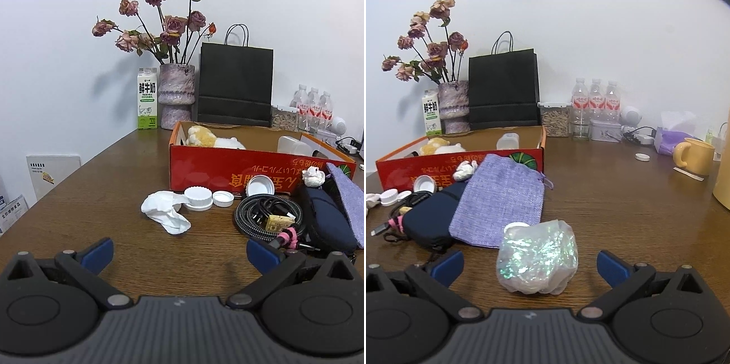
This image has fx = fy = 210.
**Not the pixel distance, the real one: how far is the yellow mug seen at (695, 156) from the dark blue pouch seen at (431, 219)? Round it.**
58 cm

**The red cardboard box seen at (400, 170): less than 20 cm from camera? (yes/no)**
No

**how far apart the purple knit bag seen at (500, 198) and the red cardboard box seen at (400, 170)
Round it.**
23 cm

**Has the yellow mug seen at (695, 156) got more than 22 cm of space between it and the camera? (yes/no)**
Yes

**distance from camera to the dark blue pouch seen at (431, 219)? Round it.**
21 cm

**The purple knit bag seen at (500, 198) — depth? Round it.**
25 cm

